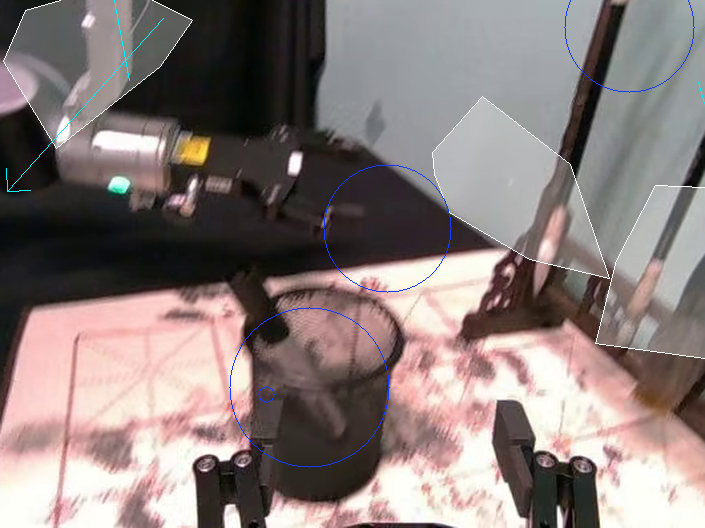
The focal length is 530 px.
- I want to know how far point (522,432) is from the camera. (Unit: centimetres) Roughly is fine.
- 15 cm.
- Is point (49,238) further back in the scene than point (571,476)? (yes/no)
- Yes.
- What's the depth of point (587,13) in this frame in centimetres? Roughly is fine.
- 48 cm.
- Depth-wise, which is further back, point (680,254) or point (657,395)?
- Point (680,254).
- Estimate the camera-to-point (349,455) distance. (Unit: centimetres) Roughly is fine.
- 30 cm.
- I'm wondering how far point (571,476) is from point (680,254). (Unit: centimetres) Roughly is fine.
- 36 cm.
